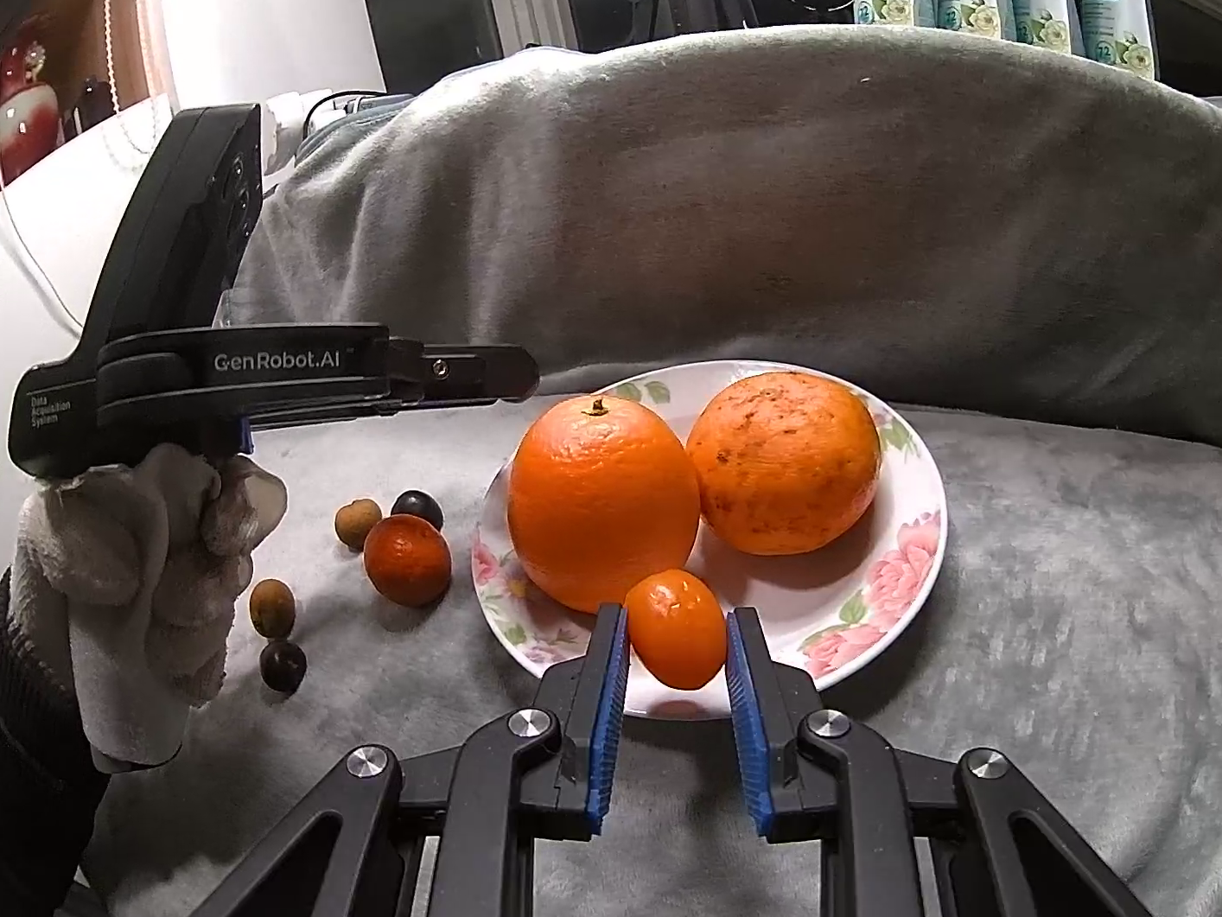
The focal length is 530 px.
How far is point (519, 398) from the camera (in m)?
0.183
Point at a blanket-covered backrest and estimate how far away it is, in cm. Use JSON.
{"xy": [798, 201], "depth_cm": 21.3}
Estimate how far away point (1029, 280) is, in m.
0.193
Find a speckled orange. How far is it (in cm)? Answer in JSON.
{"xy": [785, 462], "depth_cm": 16.2}
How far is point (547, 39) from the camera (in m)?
0.744
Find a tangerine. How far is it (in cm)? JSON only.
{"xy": [406, 560], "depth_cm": 19.8}
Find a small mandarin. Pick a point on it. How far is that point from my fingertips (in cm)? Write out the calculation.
Where the fingertips would meet: at (675, 633), depth ≈ 12.9 cm
Small mandarin: at (674, 629), depth ≈ 11.3 cm
Ahead = object depth − fingertip depth = 11.3 − 12.9 = -1.6 cm
Right of the fingertips ≈ 0.0 cm
Down from the fingertips ≈ -0.6 cm
Total distance = √(ahead² + right² + down²) = √((-1.6)² + 0.0² + (-0.6)²) = 1.7 cm
